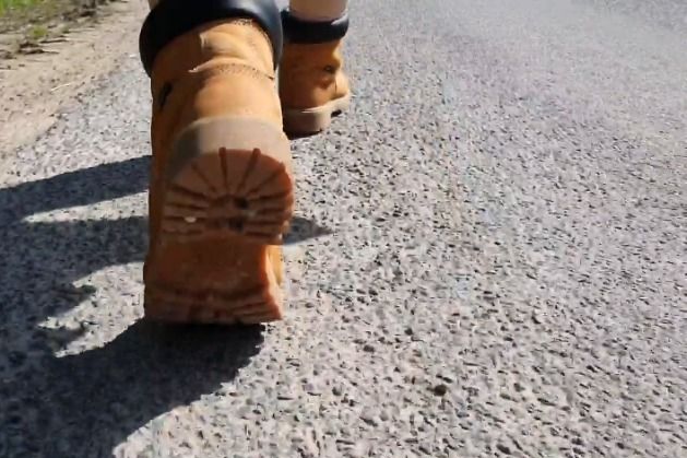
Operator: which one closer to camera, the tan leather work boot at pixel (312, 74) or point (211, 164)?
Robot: point (211, 164)
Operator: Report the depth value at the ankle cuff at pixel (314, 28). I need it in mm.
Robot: 1668 millimetres
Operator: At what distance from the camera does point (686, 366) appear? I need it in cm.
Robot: 129.3 centimetres
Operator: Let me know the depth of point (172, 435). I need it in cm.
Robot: 120.0 centimetres
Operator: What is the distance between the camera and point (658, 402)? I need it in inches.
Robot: 49.1 inches
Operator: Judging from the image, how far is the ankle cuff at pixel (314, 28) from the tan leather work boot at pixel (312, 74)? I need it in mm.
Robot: 57 millimetres
